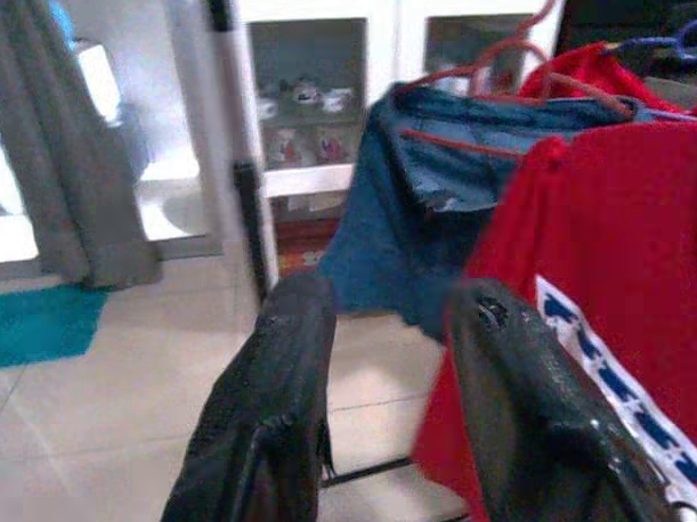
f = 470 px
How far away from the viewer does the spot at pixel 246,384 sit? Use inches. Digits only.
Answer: 2.7
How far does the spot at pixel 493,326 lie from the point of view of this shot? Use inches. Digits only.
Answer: 3.0
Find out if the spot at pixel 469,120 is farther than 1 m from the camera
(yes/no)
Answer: No.
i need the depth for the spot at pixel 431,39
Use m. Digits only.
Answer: 0.995
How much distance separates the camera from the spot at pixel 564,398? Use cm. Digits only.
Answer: 6.1
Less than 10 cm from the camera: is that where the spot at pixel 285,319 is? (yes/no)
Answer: Yes.
